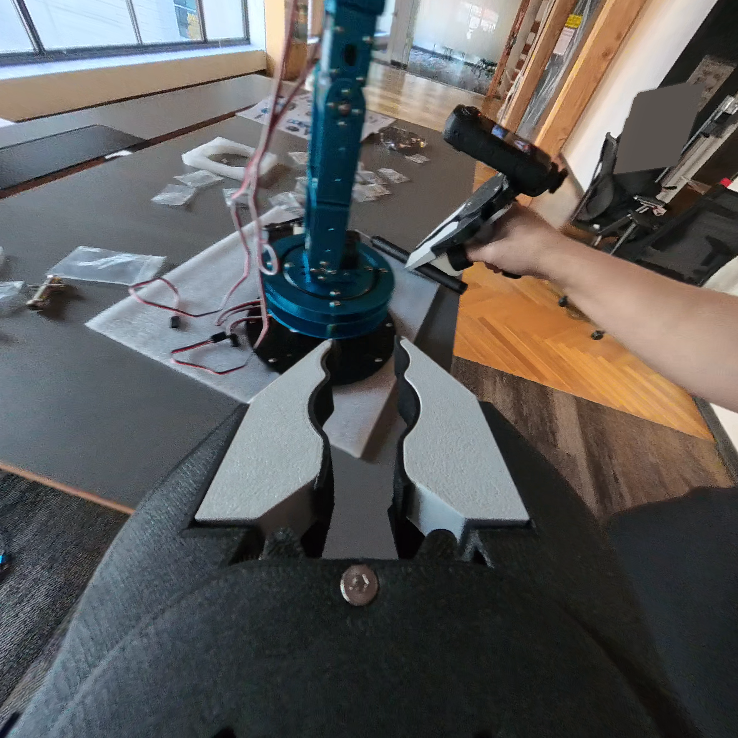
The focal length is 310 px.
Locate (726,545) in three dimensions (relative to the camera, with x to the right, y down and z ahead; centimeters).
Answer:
(22.0, 10.8, 19.0)

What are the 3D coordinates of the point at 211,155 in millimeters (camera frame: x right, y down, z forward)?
(-287, -387, 562)

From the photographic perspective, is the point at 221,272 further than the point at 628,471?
No

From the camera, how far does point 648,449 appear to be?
1.72 metres

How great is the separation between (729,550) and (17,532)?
5.247 ft

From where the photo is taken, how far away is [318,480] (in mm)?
72

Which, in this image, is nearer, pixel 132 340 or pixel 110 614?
pixel 110 614

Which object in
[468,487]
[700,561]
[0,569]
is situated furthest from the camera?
[0,569]

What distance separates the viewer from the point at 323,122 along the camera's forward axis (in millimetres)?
173

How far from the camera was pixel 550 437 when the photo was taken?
5.332 ft

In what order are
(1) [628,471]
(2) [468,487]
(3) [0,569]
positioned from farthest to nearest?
1. (1) [628,471]
2. (3) [0,569]
3. (2) [468,487]

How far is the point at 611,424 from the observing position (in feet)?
5.82

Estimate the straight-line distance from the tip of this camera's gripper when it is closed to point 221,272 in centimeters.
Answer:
29.1

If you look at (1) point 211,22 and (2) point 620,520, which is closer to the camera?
(2) point 620,520

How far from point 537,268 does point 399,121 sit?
2.992 ft

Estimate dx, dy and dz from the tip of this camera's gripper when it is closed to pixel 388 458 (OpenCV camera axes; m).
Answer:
(0.017, 0.091, 0.111)

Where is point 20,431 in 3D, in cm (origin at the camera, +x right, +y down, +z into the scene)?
(-25.0, 4.5, 22.2)

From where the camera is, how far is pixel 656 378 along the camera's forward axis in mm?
2145

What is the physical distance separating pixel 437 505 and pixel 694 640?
0.699 feet

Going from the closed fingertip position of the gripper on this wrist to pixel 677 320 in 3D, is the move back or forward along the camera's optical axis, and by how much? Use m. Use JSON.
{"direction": "forward", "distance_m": 0.142}

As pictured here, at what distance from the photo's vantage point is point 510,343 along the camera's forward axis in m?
2.05

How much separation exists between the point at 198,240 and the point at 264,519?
17.28 inches

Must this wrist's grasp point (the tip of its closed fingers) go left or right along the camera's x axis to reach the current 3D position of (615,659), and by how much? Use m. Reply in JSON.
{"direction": "right", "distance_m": 0.037}

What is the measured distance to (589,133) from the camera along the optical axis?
15.085 feet

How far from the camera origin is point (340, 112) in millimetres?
171

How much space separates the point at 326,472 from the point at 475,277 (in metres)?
2.67

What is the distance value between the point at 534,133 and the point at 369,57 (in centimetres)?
648.2
